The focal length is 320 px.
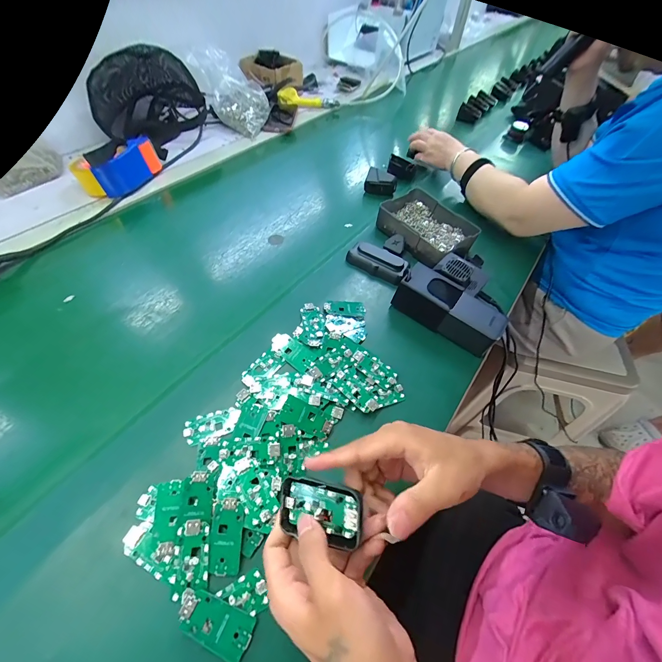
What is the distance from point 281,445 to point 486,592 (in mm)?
308

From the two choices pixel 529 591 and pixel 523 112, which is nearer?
pixel 529 591

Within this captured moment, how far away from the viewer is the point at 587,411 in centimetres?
83.1

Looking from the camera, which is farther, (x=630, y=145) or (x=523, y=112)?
(x=523, y=112)

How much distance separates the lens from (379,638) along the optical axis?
196 millimetres

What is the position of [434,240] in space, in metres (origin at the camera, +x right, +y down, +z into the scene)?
(0.191, -0.167, 0.583)

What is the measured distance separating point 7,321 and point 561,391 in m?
1.20

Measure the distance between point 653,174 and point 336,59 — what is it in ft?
3.88

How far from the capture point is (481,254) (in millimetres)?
594

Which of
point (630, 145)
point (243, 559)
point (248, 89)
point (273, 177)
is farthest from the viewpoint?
point (273, 177)

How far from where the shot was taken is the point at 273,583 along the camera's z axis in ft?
0.73

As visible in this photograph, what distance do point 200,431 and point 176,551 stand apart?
0.11m

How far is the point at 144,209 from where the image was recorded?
69.9 centimetres

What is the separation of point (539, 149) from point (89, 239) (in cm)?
119.3

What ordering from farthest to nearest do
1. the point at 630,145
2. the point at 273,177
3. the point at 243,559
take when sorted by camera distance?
the point at 273,177
the point at 630,145
the point at 243,559

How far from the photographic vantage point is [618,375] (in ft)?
2.47

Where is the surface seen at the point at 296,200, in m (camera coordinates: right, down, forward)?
(-0.074, -0.276, 0.668)

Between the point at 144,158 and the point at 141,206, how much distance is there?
0.316ft

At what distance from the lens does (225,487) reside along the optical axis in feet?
1.07

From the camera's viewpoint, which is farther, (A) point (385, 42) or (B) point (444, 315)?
(A) point (385, 42)

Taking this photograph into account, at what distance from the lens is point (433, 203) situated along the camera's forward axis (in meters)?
0.62

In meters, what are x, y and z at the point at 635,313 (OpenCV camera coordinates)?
(0.597, -0.033, 0.617)

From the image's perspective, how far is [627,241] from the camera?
549 millimetres
